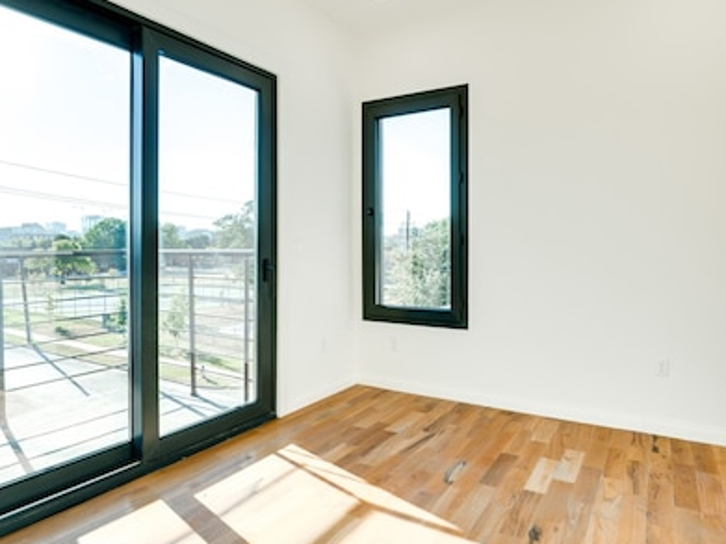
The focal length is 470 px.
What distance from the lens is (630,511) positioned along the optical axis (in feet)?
6.63

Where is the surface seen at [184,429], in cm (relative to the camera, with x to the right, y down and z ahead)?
(-100, 90, 284)

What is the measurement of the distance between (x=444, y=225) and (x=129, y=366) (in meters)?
2.29

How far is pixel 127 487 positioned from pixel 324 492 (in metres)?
1.00

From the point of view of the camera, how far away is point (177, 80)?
277cm

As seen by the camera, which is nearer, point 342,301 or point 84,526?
point 84,526

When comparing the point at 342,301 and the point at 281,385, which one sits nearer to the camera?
the point at 281,385

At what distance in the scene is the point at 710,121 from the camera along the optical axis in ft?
8.46

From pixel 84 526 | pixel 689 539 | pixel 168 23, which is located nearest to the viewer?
pixel 689 539

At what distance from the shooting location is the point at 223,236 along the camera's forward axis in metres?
3.05

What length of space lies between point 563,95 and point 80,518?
141 inches

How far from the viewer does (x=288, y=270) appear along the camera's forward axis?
349 cm

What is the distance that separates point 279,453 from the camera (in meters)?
2.81

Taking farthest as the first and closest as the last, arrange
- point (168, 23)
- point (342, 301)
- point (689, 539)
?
point (342, 301)
point (168, 23)
point (689, 539)

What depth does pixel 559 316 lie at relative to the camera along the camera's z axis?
3.14 meters

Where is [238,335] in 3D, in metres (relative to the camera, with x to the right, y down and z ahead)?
(-0.80, 0.41, 3.24)

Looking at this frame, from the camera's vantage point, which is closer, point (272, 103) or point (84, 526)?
point (84, 526)

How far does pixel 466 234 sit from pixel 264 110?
170 cm

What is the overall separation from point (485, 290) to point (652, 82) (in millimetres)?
1764

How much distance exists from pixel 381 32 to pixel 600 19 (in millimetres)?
1755

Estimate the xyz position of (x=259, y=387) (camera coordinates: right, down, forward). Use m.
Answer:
(-0.68, 0.78, 3.31)

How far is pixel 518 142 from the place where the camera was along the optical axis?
3.24 m

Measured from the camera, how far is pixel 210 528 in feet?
6.87
